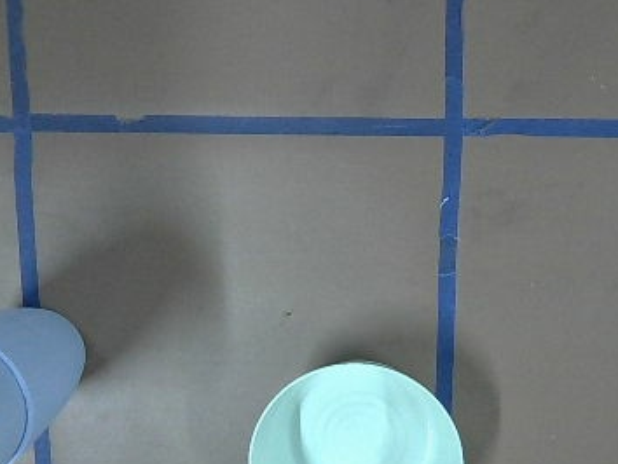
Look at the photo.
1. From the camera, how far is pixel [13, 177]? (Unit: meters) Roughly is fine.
0.49
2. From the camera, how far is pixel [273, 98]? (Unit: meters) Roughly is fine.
0.47
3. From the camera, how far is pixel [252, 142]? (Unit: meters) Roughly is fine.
0.47
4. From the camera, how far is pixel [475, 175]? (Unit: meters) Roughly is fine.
0.46
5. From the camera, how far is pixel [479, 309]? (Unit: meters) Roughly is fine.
0.47
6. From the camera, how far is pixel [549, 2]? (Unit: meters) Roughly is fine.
0.44
